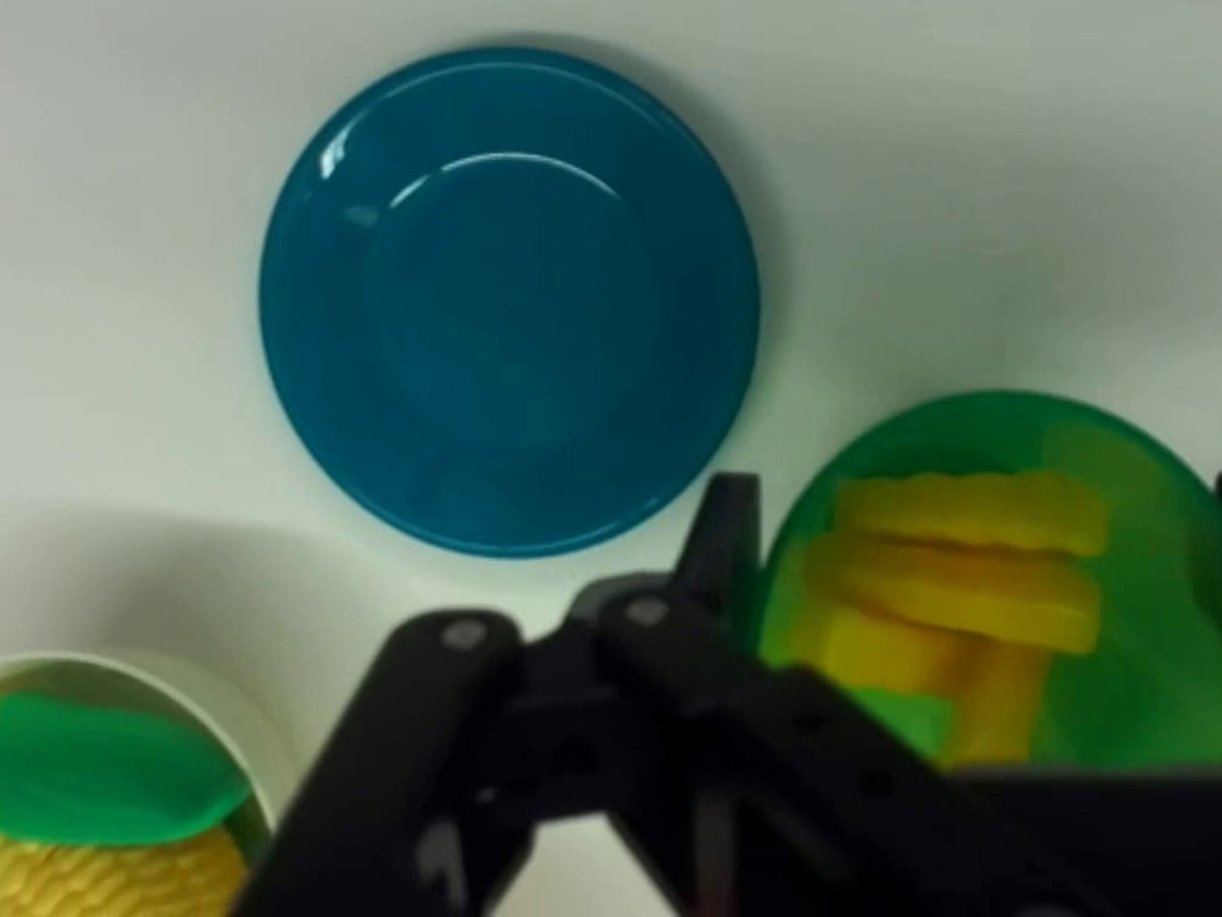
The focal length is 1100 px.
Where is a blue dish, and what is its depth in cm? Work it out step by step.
Position in the image: (512, 303)
Endpoints: (510, 48), (510, 558)
Size in pixels = 558 - 48 = 510 px
Actual size ~ 9.9 cm
Distance = focal length * actual size / size in pixels = 1100 * 9.9 / 510 = 21.4 cm
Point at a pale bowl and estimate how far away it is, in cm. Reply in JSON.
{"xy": [199, 694], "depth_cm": 20.7}
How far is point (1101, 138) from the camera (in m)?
0.210
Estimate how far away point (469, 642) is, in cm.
11.2
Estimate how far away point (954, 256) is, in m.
0.214
